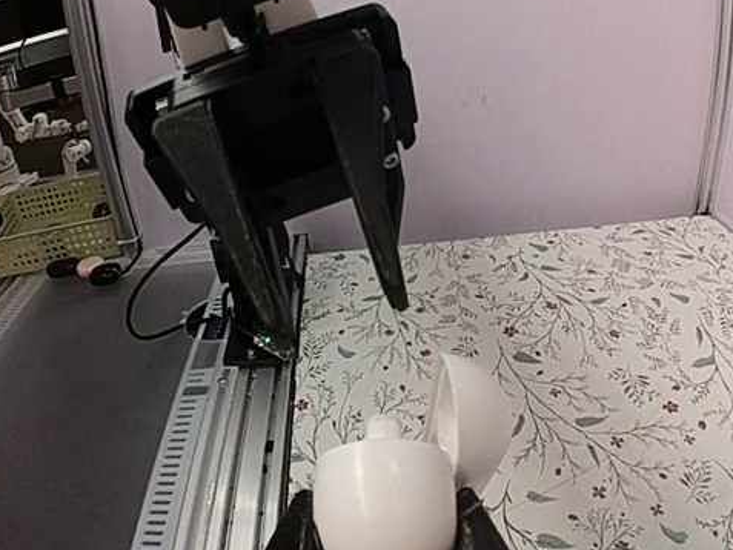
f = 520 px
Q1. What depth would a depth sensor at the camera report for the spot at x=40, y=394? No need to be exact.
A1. about 0.55 m

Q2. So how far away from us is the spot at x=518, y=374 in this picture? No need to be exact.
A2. about 0.53 m

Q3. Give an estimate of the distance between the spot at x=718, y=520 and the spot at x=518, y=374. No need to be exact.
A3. about 0.26 m

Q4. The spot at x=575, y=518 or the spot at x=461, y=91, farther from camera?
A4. the spot at x=461, y=91

